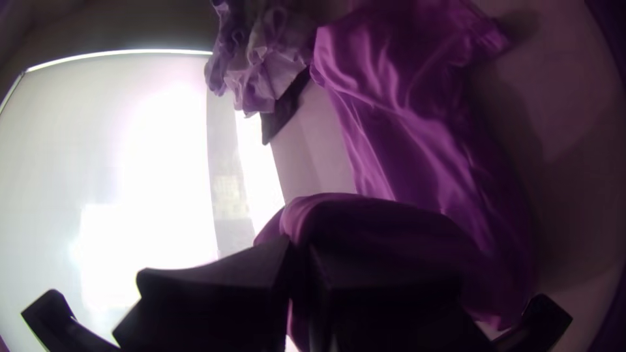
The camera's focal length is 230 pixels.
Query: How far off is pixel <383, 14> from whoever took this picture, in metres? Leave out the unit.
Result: 0.174
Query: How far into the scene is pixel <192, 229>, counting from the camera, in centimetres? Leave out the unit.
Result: 46.8
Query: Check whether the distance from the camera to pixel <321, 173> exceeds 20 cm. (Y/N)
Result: Y
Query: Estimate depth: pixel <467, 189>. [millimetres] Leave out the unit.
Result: 138
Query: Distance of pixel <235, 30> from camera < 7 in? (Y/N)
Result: N
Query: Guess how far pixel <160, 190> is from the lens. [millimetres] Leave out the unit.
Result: 477
